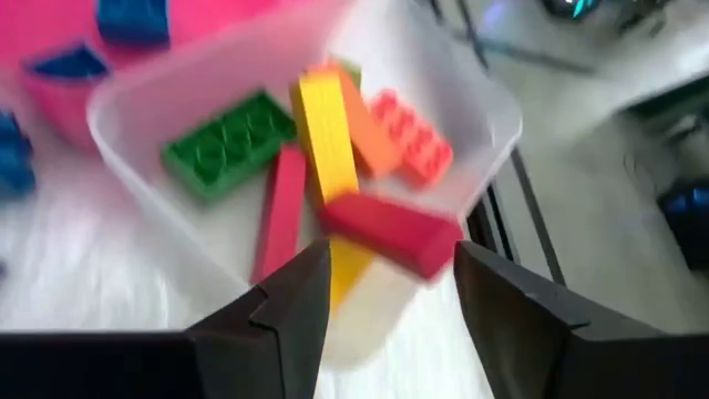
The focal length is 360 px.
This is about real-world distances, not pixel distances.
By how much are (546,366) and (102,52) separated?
0.783ft

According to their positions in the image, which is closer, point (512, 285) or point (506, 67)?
point (512, 285)

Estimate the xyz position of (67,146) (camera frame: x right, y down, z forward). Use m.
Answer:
(-0.136, -0.025, 0.169)

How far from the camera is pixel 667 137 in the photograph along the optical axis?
2622 mm

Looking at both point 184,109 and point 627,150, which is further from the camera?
point 627,150

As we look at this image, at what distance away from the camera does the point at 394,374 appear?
0.194 meters

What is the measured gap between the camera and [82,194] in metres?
0.164

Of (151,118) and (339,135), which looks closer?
(151,118)

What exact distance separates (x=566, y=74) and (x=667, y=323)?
154.8 cm

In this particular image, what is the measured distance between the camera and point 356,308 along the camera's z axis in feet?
0.645

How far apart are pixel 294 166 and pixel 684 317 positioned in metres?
2.502

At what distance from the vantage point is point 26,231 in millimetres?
151

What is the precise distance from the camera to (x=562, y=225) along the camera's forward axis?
5.675 ft

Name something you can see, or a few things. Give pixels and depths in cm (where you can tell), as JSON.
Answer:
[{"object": "clear plastic tray", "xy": [479, 105]}, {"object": "red long bar", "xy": [390, 233], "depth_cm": 16.0}]

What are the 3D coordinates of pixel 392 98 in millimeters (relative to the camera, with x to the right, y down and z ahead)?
(25, -67, 237)

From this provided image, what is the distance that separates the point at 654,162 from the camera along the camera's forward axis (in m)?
2.391

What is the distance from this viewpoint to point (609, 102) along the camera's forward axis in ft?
8.051

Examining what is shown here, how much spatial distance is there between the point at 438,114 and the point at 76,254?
218 millimetres
